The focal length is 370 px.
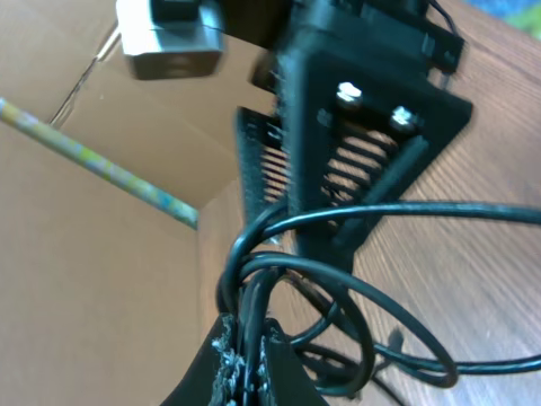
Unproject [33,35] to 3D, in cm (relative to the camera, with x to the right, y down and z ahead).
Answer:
(-46.6, -32.9, 69.5)

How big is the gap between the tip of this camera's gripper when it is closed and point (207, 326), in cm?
74.6

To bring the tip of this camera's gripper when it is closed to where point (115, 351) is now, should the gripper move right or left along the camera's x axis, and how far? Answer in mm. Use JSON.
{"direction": "left", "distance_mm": 269}

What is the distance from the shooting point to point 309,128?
12.0cm

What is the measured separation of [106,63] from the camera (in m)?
0.75

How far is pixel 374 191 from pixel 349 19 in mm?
58

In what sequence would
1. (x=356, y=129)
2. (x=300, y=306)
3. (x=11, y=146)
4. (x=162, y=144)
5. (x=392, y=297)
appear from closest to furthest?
(x=356, y=129)
(x=392, y=297)
(x=300, y=306)
(x=11, y=146)
(x=162, y=144)

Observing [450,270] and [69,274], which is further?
[69,274]

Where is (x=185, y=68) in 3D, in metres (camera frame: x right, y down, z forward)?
(-0.038, -0.060, 0.162)

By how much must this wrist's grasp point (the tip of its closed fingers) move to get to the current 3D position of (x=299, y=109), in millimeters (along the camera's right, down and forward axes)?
(14, -64, 23)

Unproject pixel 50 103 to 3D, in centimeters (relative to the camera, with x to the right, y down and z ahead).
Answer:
(-49.0, -22.2, 79.0)

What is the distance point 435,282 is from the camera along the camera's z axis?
0.50 metres

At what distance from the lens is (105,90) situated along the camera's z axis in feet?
2.59

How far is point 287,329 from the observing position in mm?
637

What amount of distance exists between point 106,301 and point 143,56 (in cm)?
63.9

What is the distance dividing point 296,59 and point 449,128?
2.24 inches

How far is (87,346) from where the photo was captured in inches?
23.60

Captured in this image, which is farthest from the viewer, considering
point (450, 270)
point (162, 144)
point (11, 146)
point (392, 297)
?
point (162, 144)

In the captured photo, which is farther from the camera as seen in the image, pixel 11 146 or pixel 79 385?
pixel 11 146

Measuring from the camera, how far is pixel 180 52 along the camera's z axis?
0.489 ft

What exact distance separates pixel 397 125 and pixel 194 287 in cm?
82.7

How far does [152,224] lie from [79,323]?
13.04 inches

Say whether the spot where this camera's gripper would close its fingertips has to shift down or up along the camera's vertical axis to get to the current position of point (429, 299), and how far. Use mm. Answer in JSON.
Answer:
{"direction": "down", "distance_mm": 95}

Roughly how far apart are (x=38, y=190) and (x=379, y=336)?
0.68 m

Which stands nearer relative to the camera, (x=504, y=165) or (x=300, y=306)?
(x=504, y=165)

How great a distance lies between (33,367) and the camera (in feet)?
1.71

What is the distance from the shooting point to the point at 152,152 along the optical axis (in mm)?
915
